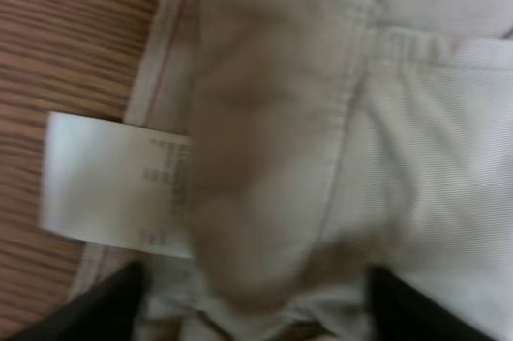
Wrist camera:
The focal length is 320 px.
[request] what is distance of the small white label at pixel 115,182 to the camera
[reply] 3.9 inches
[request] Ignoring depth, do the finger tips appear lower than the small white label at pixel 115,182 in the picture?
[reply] Yes
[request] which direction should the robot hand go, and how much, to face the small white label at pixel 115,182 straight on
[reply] Left: 1.8 inches / up: 1.0 inches
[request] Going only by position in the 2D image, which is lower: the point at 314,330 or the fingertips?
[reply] The point at 314,330
